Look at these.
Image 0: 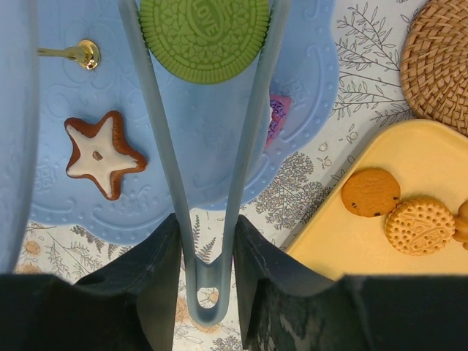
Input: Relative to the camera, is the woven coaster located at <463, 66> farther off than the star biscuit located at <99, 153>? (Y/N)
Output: Y.
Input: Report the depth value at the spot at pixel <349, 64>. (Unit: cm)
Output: 23.8 cm.
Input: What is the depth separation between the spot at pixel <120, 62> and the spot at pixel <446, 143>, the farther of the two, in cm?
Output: 8.5 cm.
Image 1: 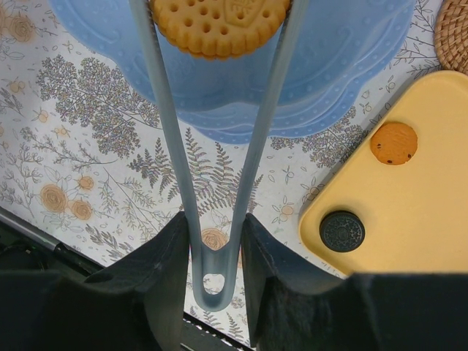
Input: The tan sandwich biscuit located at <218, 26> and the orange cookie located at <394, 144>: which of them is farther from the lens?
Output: The orange cookie.
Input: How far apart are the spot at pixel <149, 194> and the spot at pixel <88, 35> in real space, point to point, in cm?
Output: 26.1 cm.
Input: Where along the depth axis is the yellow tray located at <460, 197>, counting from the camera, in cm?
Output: 32.7 cm.
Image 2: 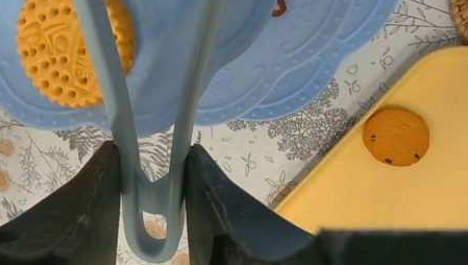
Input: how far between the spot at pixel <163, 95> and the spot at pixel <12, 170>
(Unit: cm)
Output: 35.0 cm.
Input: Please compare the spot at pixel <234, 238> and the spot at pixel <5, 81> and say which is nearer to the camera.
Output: The spot at pixel <234, 238>.
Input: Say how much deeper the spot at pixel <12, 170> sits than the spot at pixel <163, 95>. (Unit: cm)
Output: 28.1 cm.
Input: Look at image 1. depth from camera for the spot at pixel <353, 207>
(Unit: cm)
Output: 34.5 cm.
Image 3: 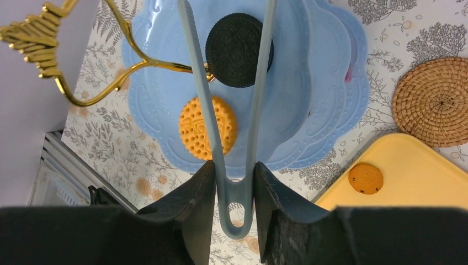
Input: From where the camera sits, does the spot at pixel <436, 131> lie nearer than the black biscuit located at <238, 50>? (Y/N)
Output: N.
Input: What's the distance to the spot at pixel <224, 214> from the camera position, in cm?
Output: 13.3 cm.
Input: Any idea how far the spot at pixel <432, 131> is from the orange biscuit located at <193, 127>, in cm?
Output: 29.7 cm.
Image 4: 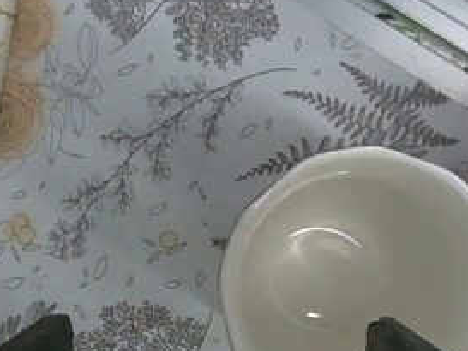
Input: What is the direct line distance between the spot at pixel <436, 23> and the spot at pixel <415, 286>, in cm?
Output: 15.4 cm.
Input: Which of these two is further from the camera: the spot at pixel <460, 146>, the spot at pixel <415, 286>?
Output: The spot at pixel <460, 146>.
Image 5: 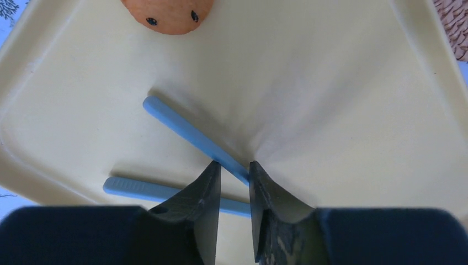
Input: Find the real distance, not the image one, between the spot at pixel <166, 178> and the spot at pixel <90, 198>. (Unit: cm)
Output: 5.4 cm.
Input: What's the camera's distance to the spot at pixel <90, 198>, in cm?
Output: 15.7 cm.
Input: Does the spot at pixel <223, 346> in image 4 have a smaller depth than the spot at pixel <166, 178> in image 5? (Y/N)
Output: N.
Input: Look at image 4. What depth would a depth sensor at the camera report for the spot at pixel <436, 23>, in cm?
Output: 35.5 cm.
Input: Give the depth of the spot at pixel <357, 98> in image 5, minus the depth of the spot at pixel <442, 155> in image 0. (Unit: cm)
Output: -10.7 cm.
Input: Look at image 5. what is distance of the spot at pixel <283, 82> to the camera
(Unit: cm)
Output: 13.0 cm.
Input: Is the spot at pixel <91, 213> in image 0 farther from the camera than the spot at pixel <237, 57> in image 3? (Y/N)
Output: Y.
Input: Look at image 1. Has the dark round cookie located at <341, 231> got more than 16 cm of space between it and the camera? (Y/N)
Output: Y.
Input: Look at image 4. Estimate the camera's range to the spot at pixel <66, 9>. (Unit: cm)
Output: 33.2 cm.
